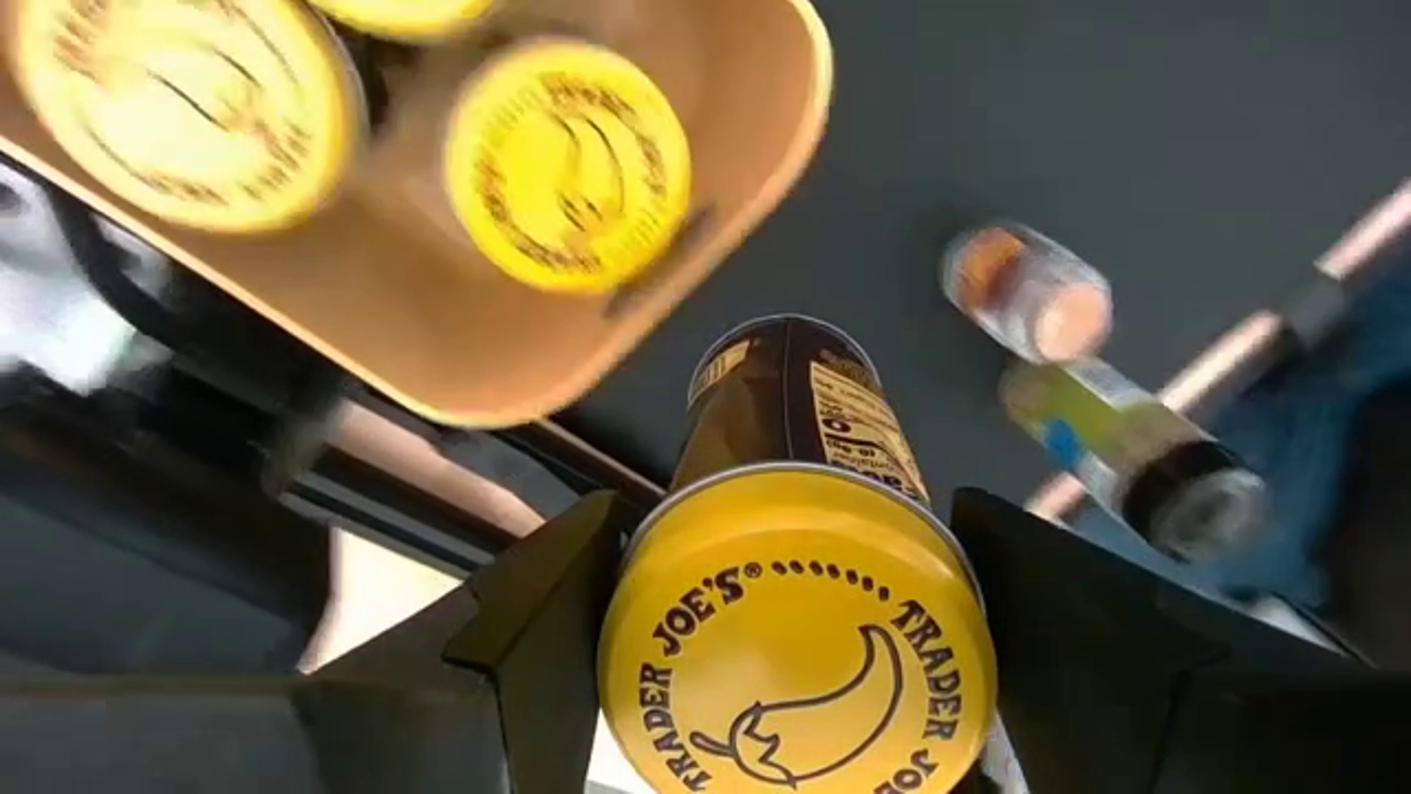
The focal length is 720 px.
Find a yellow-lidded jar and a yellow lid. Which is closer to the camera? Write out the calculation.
Yellow-lidded jar: at (565, 177), depth ≈ 14.3 cm
Yellow lid: at (796, 651), depth ≈ 8.1 cm
Compare the depths: 8.1 < 14.3
Answer: yellow lid
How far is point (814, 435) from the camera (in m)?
0.094
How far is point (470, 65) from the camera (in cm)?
21.5
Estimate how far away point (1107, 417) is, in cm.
27.3
